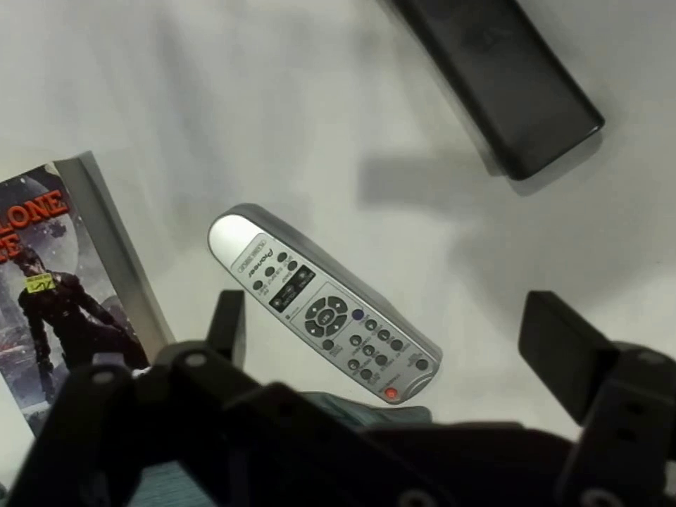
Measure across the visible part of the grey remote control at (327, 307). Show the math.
True size ≈ 16.5 cm
Opposite edges: (217, 219), (424, 384)
Size in pixels = √((424 − 217)² + (384 − 219)²) = 265 px
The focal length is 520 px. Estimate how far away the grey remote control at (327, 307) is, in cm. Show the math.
Distance from the camera = focal length × true size / size in pixels = 520 × 16.5 / 265 = 32.4 cm
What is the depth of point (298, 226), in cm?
32.1
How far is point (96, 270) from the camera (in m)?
0.315
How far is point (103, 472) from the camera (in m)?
0.085
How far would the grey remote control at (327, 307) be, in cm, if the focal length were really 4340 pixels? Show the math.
Distance from the camera = focal length × true size / size in pixels = 4340 × 16.5 / 265 = 270.2 cm
